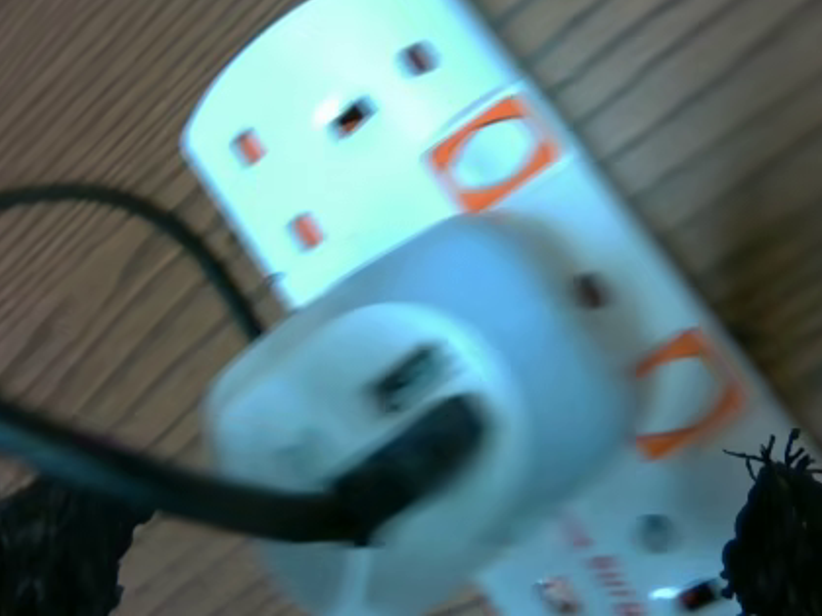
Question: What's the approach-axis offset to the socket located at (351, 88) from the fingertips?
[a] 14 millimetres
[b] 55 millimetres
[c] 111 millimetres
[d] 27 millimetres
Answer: [b] 55 millimetres

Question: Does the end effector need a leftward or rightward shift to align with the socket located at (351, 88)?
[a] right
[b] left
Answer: [b] left

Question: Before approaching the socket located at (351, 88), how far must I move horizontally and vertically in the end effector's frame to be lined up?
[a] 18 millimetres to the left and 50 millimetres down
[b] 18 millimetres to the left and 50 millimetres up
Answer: [b] 18 millimetres to the left and 50 millimetres up

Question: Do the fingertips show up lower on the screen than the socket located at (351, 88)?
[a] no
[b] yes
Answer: [b] yes

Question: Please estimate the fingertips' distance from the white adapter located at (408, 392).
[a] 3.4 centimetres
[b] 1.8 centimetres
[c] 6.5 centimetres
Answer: [b] 1.8 centimetres

